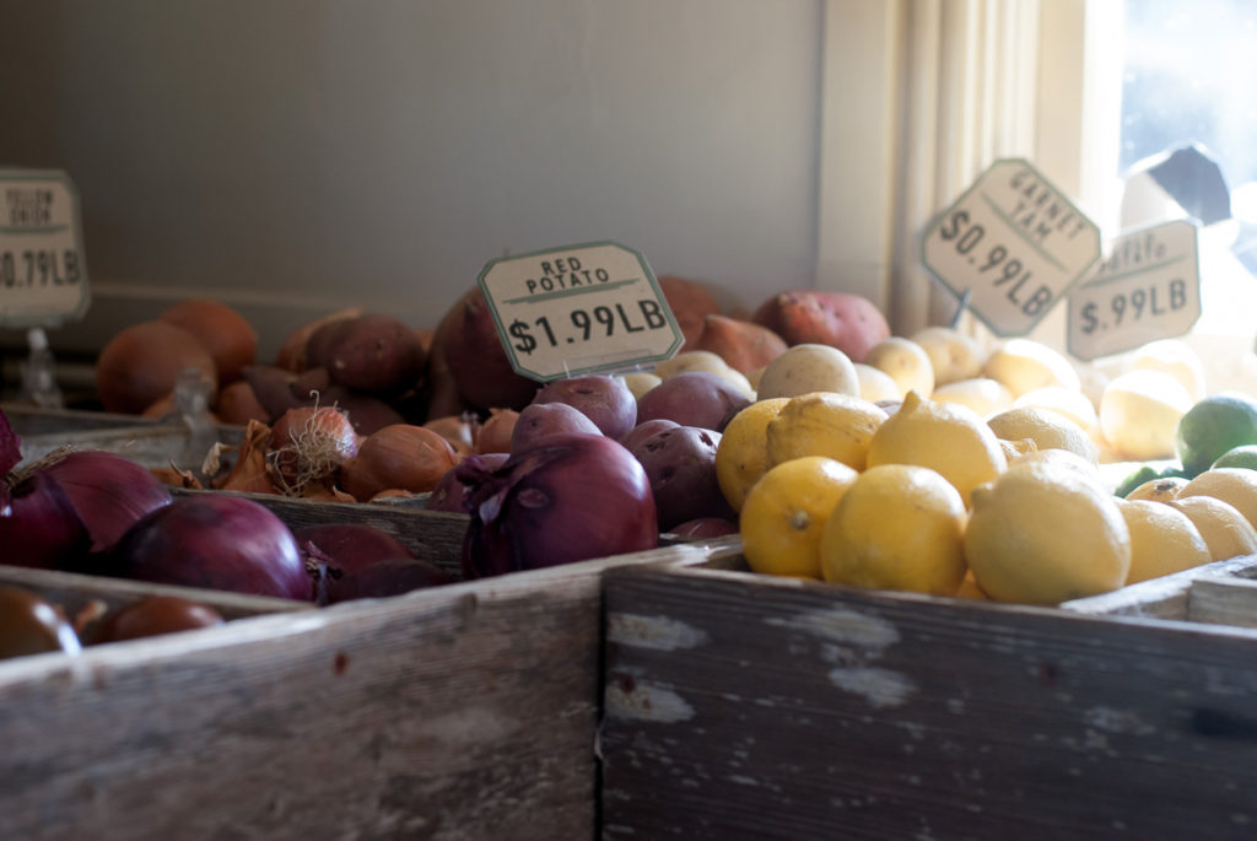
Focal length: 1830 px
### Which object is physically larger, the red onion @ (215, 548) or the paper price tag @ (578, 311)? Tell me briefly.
Looks like the paper price tag.

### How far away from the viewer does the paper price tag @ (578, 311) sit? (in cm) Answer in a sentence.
It's 99.3 centimeters away.

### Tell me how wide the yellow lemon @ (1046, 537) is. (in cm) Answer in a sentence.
I'd put it at 6.1 centimeters.

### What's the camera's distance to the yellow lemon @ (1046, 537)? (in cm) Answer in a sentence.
The camera is 68.0 centimeters from the yellow lemon @ (1046, 537).

